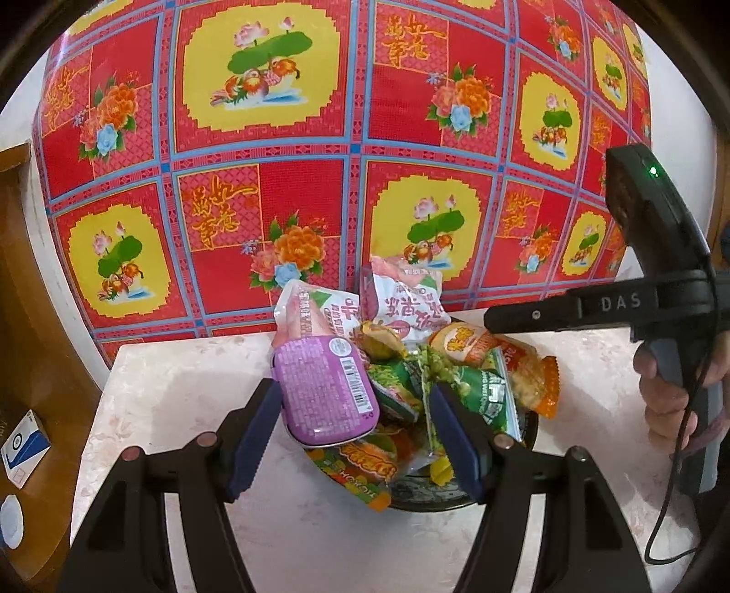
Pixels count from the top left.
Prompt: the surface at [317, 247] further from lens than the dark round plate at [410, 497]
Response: yes

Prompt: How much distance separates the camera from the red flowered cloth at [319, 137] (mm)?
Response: Maybe 176 millimeters.

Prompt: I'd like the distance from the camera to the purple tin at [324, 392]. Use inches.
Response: It's roughly 5.2 inches from the lens.

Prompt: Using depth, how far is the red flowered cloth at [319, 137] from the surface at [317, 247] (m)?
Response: Roughly 0.092 meters in a straight line.

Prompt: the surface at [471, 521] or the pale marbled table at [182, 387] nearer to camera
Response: The surface at [471, 521] is nearer.

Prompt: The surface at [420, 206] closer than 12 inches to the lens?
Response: yes

